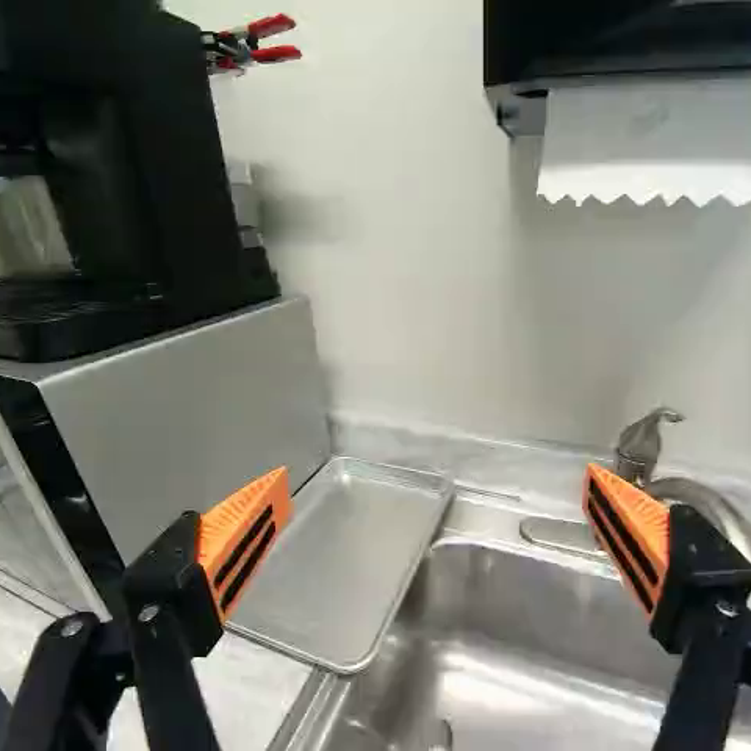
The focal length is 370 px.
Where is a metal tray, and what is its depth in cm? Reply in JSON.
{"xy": [338, 567], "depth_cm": 48.9}
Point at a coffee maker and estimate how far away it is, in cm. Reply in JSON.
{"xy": [74, 172], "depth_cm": 33.3}
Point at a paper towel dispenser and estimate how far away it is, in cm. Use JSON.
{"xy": [686, 39], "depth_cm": 23.9}
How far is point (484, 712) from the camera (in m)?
0.506
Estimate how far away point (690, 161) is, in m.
0.284
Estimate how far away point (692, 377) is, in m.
0.502
